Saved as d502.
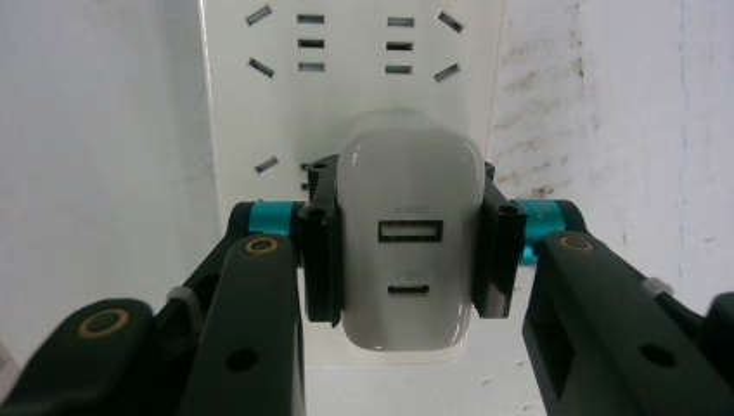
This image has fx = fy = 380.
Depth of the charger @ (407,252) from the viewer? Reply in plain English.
The charger @ (407,252) is at a depth of 6.9cm.
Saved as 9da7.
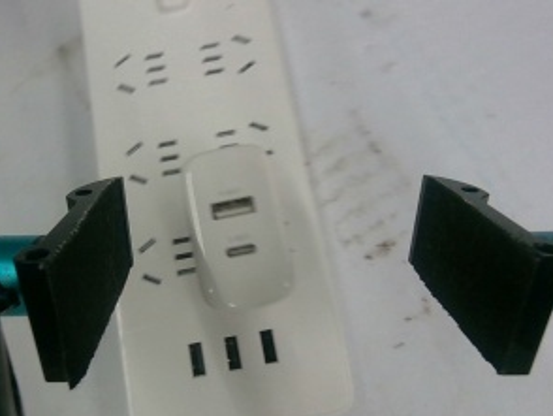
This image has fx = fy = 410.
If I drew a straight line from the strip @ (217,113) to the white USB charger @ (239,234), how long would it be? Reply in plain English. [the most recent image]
As the crow flies, the strip @ (217,113) to the white USB charger @ (239,234) is 5.3cm.
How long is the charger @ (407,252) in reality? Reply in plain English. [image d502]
At full length, the charger @ (407,252) measures close to 4.4cm.
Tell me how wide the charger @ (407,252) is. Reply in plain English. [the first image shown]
For the charger @ (407,252), the width is 2.5cm.
